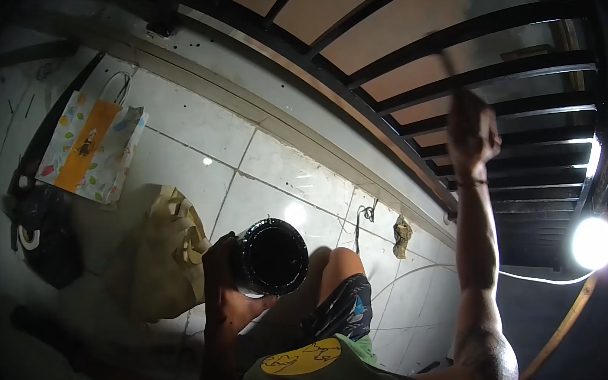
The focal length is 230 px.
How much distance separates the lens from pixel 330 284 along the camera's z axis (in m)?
0.587

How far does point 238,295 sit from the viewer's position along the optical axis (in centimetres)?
26.3

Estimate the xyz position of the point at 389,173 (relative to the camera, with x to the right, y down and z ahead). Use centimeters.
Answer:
(27.2, -5.5, 69.5)

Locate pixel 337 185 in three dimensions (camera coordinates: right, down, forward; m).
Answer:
(0.113, -0.015, 0.763)

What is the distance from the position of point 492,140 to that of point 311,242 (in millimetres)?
585

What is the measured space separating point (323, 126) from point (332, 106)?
0.241ft

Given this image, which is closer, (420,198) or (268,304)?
(268,304)

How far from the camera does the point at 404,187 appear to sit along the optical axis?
2.429ft

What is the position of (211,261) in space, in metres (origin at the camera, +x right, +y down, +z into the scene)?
(-0.122, 0.093, 0.272)

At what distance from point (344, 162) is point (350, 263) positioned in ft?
0.974

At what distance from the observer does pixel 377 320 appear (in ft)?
2.837

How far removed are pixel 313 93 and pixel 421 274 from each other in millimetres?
1027

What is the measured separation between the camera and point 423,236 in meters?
1.052

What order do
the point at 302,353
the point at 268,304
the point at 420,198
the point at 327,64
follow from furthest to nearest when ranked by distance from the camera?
the point at 420,198, the point at 327,64, the point at 302,353, the point at 268,304

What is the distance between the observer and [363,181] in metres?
0.767

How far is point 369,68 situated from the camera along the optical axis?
39.1cm

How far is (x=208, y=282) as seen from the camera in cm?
26.8

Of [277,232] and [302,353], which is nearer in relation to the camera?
[277,232]

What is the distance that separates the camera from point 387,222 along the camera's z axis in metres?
0.891

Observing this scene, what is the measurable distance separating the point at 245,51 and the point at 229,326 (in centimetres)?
55.9

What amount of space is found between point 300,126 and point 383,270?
0.681 meters

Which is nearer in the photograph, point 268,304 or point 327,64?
point 268,304

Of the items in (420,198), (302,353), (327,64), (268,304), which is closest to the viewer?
(268,304)
